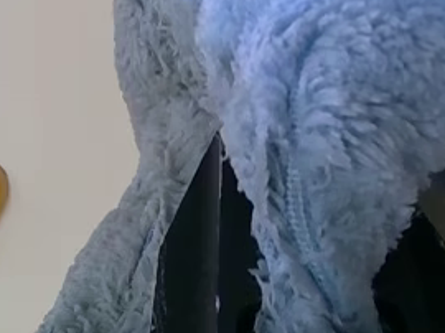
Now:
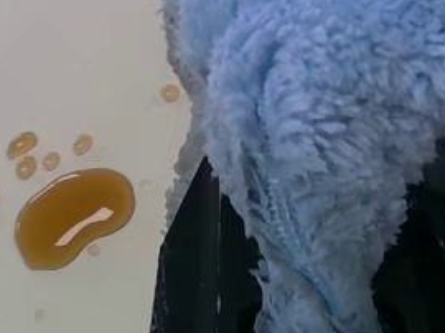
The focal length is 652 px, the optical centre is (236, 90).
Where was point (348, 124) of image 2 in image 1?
moved
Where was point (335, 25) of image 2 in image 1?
moved
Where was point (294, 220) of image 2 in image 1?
moved
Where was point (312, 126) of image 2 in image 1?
moved
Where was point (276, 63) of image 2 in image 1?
moved
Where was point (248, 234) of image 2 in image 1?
on the gripper
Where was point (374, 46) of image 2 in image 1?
moved
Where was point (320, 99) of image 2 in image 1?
moved
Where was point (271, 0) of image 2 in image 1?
moved
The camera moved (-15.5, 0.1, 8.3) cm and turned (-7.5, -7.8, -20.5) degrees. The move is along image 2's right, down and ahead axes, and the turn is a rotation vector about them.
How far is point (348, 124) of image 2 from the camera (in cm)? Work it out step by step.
Match in image 1: it moved, so can't triangulate
Estimated depth: about 7.5 cm
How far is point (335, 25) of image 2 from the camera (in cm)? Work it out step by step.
Match in image 1: it moved, so can't triangulate
Estimated depth: about 7.6 cm
